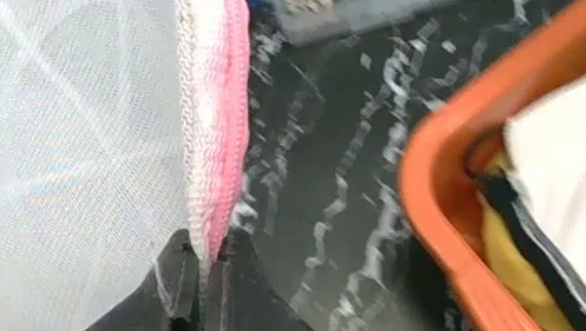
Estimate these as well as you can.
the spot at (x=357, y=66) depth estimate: 524 mm
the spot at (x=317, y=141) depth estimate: 506 mm
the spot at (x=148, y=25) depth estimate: 163 mm
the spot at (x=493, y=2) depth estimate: 531 mm
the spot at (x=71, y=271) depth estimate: 189 mm
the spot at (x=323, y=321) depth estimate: 462 mm
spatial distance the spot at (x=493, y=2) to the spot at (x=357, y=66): 109 mm
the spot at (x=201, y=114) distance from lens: 124 mm
